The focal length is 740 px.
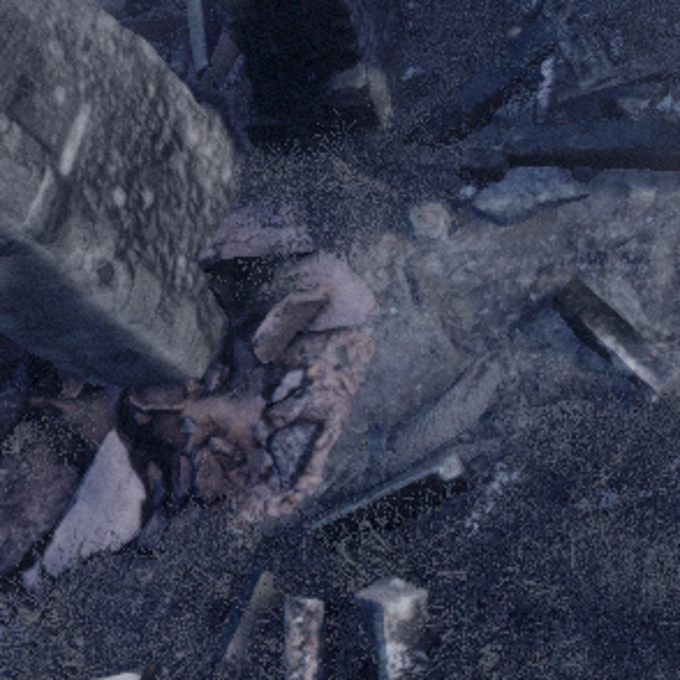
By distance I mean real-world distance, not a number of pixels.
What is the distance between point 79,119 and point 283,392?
1.68 meters

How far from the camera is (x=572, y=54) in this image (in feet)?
14.8

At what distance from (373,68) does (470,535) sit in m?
2.83

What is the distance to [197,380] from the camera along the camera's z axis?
174 inches

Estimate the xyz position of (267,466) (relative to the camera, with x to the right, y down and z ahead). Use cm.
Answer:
(-37, 68, 408)

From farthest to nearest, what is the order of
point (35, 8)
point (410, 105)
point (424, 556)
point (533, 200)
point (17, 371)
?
point (410, 105) → point (17, 371) → point (533, 200) → point (35, 8) → point (424, 556)

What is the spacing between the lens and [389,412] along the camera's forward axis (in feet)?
13.2

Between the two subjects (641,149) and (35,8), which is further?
(641,149)

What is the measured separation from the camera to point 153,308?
4063 millimetres

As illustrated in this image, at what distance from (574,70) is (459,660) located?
3.48 metres

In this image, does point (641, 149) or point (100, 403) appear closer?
point (641, 149)

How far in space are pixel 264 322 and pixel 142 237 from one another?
780 mm

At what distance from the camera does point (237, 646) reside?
3402 mm

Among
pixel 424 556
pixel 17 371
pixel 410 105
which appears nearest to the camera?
pixel 424 556

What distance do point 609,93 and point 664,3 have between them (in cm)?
61

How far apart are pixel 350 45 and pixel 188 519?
9.29ft

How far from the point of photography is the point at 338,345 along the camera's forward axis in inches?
169

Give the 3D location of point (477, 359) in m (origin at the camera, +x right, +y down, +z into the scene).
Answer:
(0.76, 0.11, 3.91)

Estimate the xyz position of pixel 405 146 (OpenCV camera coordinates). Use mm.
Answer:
(429, -1184, 4529)

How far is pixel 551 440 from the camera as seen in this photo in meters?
3.45

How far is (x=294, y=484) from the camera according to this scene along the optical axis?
3.98 metres

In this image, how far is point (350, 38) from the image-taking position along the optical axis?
4.33 metres

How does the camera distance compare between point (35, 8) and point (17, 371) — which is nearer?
point (35, 8)
